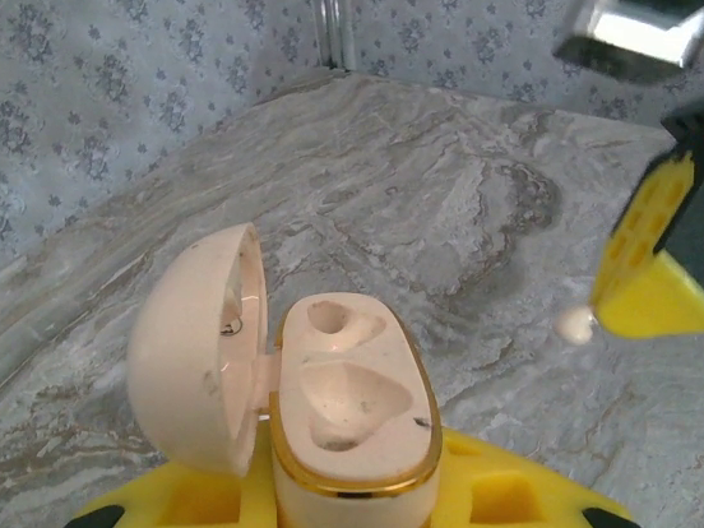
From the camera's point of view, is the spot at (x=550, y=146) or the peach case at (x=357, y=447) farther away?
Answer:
the spot at (x=550, y=146)
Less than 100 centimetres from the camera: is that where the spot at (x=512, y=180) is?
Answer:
yes
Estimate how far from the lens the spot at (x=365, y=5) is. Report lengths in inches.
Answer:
28.9 inches
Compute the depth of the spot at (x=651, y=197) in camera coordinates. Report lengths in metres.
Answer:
0.170 metres
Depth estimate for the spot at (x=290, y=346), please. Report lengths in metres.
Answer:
0.073 metres
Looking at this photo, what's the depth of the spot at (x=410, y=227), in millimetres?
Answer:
459 millimetres
